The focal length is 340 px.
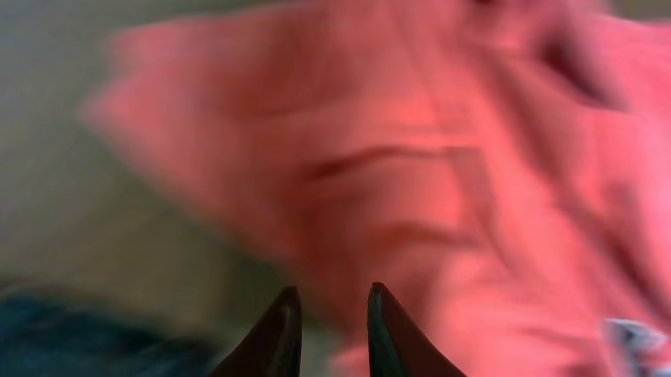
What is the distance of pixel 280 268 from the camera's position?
0.461 feet

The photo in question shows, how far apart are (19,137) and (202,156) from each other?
0.308 ft

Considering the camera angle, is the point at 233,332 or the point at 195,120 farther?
the point at 195,120

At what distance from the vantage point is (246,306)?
13.8 cm

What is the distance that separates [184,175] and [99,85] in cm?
7.0

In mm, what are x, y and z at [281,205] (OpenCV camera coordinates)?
(-21, 8, 142)

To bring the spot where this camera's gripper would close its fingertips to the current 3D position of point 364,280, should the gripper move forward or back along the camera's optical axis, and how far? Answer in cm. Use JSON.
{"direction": "forward", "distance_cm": 3.4}

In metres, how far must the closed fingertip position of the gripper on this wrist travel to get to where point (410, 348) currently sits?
0.04

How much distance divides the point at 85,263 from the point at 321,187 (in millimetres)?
107

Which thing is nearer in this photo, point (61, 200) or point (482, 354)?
point (482, 354)

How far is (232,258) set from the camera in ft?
0.47

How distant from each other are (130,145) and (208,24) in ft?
0.23

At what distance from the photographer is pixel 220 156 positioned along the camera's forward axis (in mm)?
151

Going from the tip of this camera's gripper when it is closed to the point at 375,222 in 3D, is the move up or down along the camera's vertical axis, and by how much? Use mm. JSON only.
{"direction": "up", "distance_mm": 21}

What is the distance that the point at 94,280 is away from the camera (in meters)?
0.14

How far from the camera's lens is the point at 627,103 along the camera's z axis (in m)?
0.15

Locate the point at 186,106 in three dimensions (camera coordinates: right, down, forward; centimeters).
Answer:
(-6.8, -3.8, 15.8)

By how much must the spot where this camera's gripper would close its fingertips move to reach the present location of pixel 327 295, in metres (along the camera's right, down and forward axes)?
(-0.002, 0.007, 0.036)

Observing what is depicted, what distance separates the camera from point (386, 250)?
0.426ft

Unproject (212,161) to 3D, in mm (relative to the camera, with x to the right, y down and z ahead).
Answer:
(-53, -11, 150)

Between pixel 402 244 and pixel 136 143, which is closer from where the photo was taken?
pixel 402 244

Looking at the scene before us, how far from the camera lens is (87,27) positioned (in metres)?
0.18

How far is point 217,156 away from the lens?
0.15 m

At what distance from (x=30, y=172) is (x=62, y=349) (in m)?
0.08

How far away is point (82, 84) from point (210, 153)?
0.08 metres
